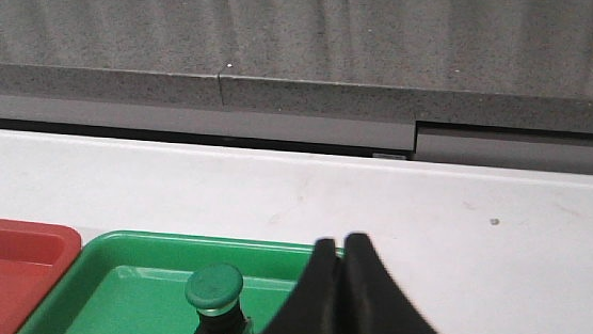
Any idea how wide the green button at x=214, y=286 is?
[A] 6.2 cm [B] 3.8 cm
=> [B] 3.8 cm
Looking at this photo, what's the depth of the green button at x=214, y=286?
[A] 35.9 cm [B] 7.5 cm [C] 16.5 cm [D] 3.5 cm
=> [A] 35.9 cm
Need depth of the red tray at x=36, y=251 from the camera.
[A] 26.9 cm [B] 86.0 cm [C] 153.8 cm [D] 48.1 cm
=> [D] 48.1 cm
